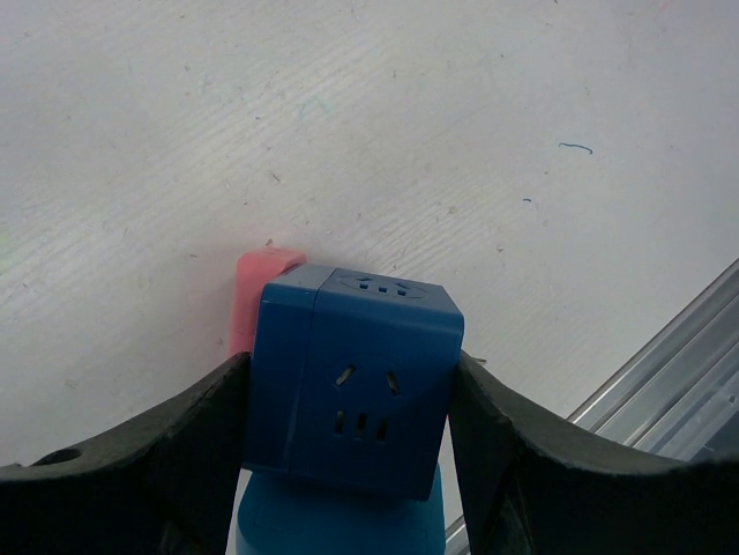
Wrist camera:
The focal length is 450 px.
distance from camera to the spot at [366, 158]: 21.7cm
the spot at [151, 231] range from camera: 19.0cm
measured depth of the spot at [415, 57]: 22.0cm
straight-line distance the spot at [58, 416] to the spot at [109, 134]: 11.9cm
depth to the spot at [549, 476]: 6.3cm
